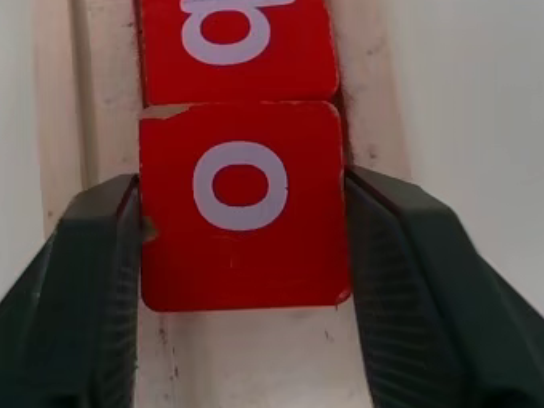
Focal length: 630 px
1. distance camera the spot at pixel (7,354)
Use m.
0.062
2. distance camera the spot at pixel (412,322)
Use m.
0.071
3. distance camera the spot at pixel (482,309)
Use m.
0.067
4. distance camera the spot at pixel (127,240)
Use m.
0.081
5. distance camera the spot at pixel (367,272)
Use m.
0.088
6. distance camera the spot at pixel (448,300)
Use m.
0.067
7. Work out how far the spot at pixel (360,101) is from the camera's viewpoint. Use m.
0.111
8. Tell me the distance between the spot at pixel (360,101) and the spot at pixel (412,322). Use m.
0.050
